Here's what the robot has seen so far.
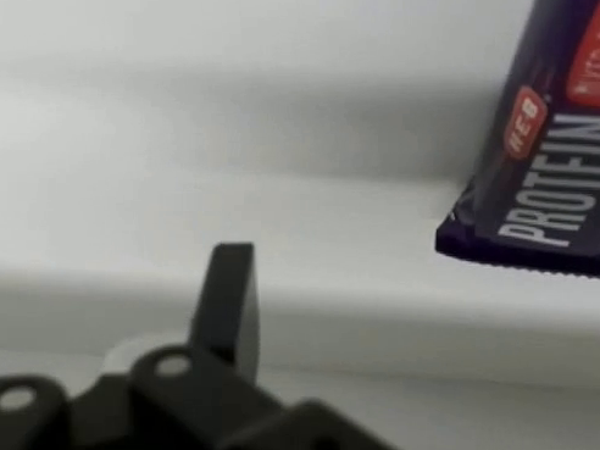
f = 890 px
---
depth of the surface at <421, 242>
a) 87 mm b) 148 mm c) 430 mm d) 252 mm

d

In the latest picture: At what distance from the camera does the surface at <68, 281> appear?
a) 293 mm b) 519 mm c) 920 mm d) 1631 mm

a

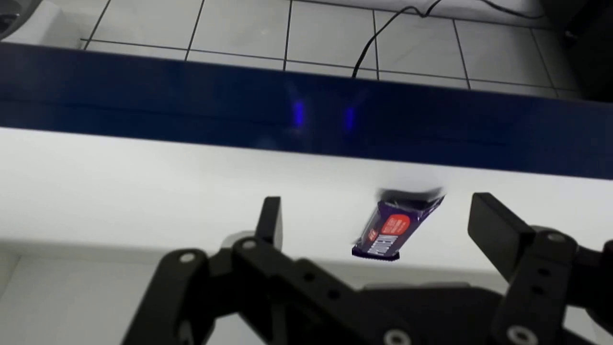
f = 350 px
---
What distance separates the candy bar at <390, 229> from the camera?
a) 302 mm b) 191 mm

a

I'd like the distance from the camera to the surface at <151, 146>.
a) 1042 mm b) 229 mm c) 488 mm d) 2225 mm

b

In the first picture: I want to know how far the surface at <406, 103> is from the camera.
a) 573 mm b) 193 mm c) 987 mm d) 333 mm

b

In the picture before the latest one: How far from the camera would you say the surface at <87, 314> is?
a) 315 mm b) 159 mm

a

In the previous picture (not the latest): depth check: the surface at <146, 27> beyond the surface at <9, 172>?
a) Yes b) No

b

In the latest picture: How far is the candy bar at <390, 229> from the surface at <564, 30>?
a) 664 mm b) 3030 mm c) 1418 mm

a

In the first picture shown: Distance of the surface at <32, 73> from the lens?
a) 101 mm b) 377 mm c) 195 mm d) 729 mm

c

